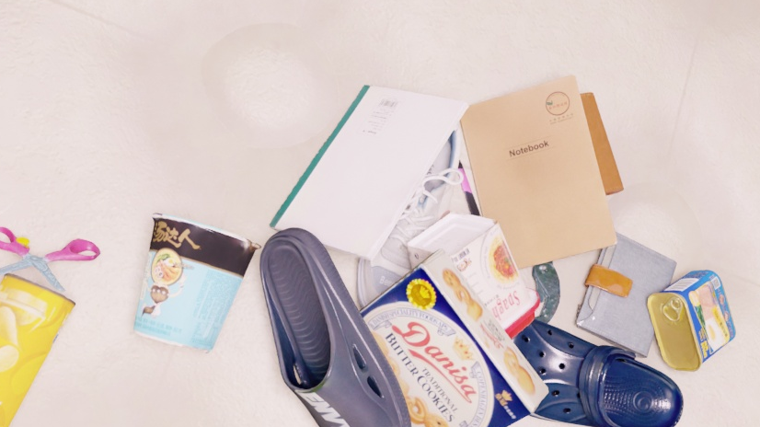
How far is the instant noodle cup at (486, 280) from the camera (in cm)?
90.6
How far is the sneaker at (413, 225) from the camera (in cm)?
93.6
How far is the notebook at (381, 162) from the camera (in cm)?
91.8
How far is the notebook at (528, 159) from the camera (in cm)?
99.4
